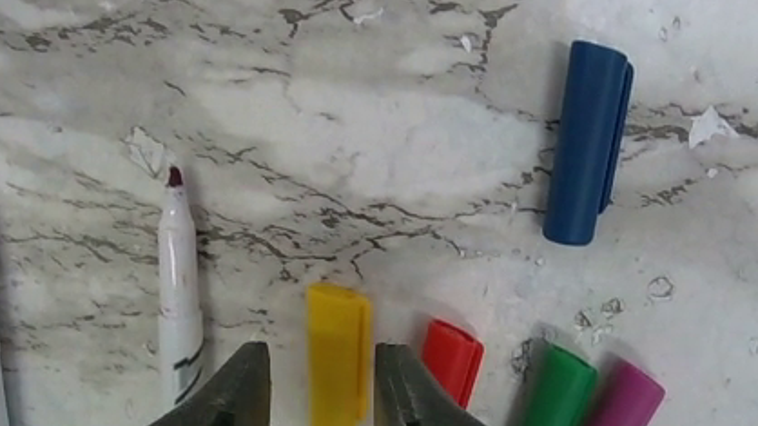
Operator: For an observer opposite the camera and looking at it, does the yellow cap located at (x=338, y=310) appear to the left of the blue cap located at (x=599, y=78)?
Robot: no
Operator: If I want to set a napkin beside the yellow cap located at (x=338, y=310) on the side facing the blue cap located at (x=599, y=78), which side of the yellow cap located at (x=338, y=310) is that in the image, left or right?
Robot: right
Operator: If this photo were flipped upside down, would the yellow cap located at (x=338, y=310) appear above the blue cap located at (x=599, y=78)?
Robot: yes
